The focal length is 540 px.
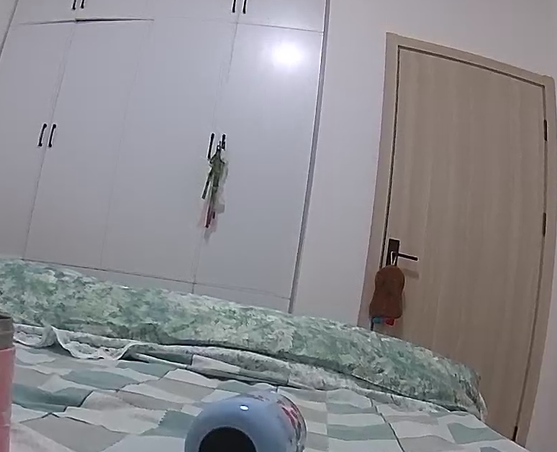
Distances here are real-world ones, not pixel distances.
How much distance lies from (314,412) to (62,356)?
49.7cm

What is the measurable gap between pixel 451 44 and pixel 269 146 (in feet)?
3.728

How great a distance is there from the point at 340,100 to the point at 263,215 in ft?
2.245

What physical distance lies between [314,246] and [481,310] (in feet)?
2.712

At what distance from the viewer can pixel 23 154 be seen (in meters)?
2.505

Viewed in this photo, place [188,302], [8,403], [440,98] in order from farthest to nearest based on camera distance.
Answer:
[440,98] > [188,302] > [8,403]

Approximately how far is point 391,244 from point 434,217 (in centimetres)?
24.9

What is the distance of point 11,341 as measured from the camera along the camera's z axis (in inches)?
11.84

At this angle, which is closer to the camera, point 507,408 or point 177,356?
point 177,356

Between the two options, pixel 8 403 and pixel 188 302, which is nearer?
pixel 8 403

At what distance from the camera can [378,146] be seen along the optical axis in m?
2.488

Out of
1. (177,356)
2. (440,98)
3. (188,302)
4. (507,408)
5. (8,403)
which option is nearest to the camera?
(8,403)

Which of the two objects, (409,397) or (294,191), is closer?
(409,397)

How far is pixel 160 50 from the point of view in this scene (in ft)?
8.502

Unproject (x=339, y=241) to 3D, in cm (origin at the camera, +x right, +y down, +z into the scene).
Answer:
(27.2, 6.2, 240.2)

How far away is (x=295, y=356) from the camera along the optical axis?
3.648 ft

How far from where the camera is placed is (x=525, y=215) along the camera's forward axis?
2425 mm

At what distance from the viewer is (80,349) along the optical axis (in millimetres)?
1028

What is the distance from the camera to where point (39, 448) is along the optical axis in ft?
1.202

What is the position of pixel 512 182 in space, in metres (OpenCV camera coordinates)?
(1.143, -0.262, 2.455)

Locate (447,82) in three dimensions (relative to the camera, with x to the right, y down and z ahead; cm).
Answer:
(85.7, -74.8, 255.1)

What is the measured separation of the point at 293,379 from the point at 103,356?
0.392 m

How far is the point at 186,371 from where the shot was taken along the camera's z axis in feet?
3.331
